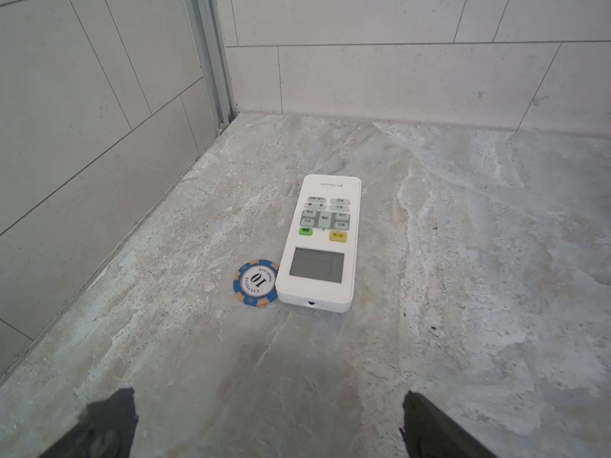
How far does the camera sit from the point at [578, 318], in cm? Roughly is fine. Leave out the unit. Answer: 20
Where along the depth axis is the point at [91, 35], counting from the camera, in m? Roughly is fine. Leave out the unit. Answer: 0.25
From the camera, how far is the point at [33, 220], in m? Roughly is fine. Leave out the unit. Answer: 0.22
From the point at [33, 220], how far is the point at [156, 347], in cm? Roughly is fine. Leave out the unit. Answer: 16
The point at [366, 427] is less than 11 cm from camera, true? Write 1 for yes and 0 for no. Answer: 0
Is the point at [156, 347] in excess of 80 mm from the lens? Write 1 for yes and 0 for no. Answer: 1
